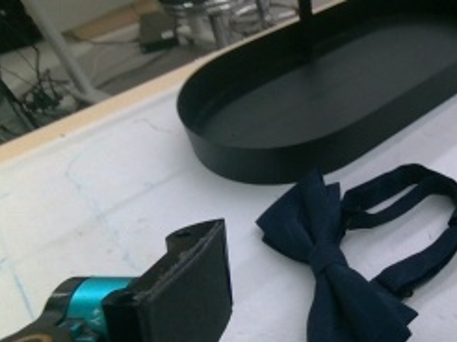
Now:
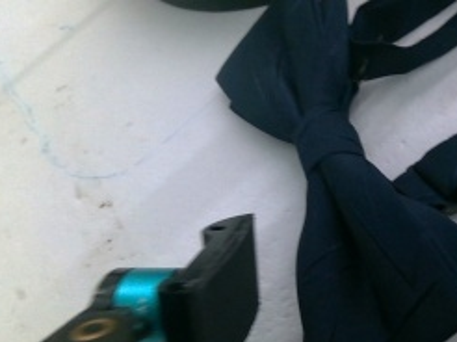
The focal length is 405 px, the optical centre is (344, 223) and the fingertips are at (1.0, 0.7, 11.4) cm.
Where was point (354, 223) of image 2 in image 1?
[345, 300]
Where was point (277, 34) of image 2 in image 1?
[299, 201]
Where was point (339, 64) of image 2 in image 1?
[335, 219]
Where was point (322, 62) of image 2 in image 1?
[326, 217]
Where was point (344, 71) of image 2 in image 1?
[338, 223]
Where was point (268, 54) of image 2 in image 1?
[292, 211]
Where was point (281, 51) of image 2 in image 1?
[300, 209]
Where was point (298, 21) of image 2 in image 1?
[314, 195]
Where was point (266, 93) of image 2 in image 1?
[291, 232]
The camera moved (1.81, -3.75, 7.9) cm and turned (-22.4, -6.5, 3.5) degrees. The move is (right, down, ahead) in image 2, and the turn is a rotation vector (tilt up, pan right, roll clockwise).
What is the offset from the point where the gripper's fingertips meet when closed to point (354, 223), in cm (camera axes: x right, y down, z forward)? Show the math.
Same point in image 1: (345, 300)
Lens distortion: small
Corrected for the turn = (345, 300) rotated by (22.4, 6.5, -3.5) degrees = (392, 138)
Parallax in y = 138 − 223 = -85 px
Pixels from centre = 138 − 223 = -85 px
Depth = (focal length × move down − pixels from centre × move ahead) ÷ parallax = (405 × (-3.75) − (-85) × 7.9) ÷ (-85) = (-1518.75 − (-671.5)) ÷ (-85) = -847.25 ÷ (-85) = 10.0 cm
Right of the camera = (x − centre x) × depth ÷ focal length = (354 − 344) × 10.0 ÷ 405 = 0.2 cm
Down from the camera = (y − centre y) × depth ÷ focal length = (223 − 223) × 10.0 ÷ 405 = 0.0 cm
From the fingertips = (right, down, depth) − fingertips = (0.2, 0.0, 10.0) − (1.0, 0.7, 11.4) = (-0.8, -0.7, -1.4) cm
Would the fingertips close on that exact spot? maybe
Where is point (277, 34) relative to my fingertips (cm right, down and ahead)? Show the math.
Same point in image 1: (299, 201)
Lens distortion: small
Corrected for the turn = (299, 201) rotated by (22.4, 6.5, -3.5) degrees = (337, 32)
Parallax in x = 337 − 277 = 60 px
Pixels from centre = 337 − 344 = -7 px
Depth = (focal length × move right − pixels from centre × move ahead) ÷ parallax = (405 × 1.81 − (-7) × 7.9) ÷ 60 = (733.05 − (-55.3)) ÷ 60 = 788.35 ÷ 60 = 13.1 cm
Right of the camera = (x − centre x) × depth ÷ focal length = (277 − 344) × 13.1 ÷ 405 = -2.2 cm
Down from the camera = (y − centre y) × depth ÷ focal length = (34 − 223) × 13.1 ÷ 405 = -6.1 cm
From the fingertips = (right, down, depth) − fingertips = (-2.2, -6.1, 13.1) − (1.0, 0.7, 11.4) = (-3.2, -6.8, 1.7) cm
Would the fingertips close on that exact spot? no
